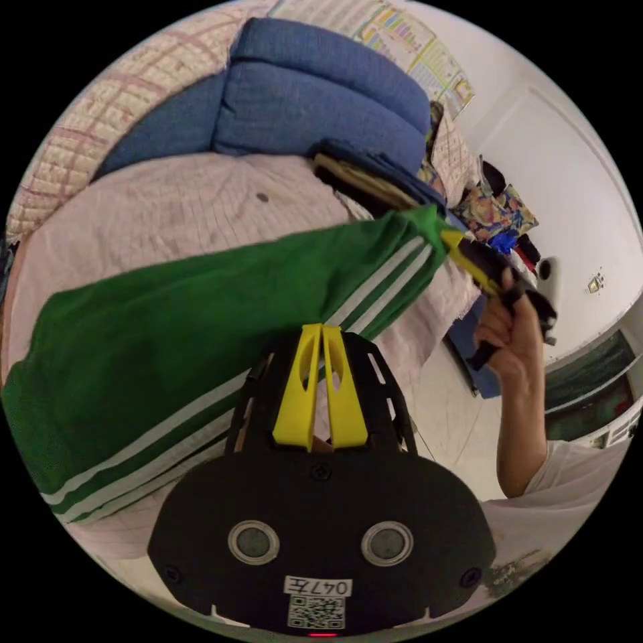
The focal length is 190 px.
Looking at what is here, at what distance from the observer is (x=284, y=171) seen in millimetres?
861

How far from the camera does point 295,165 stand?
886 mm

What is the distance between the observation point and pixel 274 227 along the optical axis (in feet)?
2.197

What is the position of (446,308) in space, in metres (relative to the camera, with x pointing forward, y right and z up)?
(0.912, 0.674, 0.102)

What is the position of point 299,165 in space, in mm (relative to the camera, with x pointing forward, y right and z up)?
(899, -151, 988)

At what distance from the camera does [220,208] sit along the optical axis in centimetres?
55.4

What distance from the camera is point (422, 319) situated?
0.778 meters

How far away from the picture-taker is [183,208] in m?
0.536

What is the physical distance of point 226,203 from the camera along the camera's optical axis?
552 mm

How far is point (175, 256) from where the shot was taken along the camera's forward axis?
0.469 meters

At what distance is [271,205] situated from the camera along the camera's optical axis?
0.668 meters

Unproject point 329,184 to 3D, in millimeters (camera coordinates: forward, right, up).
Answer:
(970, 37, 874)
